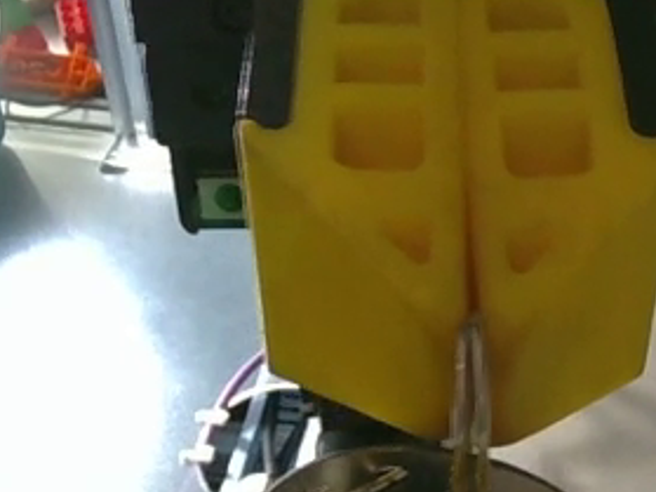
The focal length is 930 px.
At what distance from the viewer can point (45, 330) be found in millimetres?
624

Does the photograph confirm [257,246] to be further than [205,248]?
No

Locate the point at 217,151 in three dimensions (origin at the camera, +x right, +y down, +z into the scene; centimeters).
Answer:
(-1.9, -1.6, 16.8)

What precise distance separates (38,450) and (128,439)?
51mm

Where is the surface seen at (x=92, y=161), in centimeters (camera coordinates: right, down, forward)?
(-18.6, -6.6, 76.6)

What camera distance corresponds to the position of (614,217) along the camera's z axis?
0.310ft

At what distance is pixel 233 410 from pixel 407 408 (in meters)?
0.48

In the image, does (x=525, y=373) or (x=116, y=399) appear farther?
(x=116, y=399)

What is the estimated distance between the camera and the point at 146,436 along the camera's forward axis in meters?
0.56

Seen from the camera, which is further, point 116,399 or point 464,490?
point 116,399

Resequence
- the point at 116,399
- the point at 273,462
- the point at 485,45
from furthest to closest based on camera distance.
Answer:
the point at 116,399 → the point at 273,462 → the point at 485,45

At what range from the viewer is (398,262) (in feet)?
0.31

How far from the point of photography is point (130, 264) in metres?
0.67

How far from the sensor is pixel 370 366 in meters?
0.10

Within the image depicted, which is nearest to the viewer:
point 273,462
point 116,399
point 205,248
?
point 273,462

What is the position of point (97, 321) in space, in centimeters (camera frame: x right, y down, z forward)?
(-15.2, 5.1, 62.9)

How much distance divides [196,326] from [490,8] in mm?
522

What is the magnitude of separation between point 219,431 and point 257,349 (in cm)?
7.0

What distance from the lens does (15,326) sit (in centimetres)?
62.7

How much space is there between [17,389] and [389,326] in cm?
53.6

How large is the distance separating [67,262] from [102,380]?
117mm

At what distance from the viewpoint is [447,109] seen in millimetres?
106

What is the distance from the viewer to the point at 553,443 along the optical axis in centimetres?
54.3
